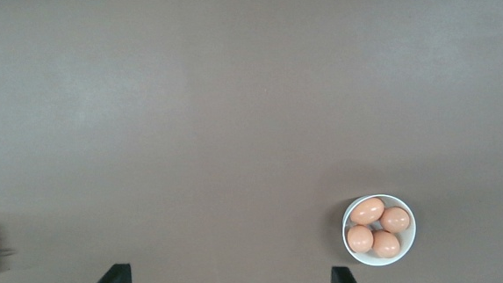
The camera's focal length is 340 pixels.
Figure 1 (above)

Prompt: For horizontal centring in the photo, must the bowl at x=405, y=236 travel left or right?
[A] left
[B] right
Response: A

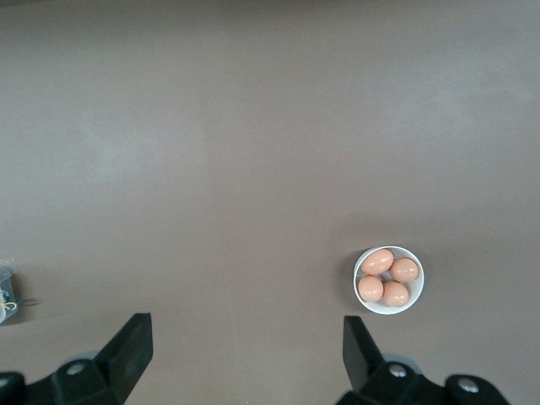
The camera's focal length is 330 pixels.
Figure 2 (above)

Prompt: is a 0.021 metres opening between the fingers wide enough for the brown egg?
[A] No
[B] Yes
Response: A

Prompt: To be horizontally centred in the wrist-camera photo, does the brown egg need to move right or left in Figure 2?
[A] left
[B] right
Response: A

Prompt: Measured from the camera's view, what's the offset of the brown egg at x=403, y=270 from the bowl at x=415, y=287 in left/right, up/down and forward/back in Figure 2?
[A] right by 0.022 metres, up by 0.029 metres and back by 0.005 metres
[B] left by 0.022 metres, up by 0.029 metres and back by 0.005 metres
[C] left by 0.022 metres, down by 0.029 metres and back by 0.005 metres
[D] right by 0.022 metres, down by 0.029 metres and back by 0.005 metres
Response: B

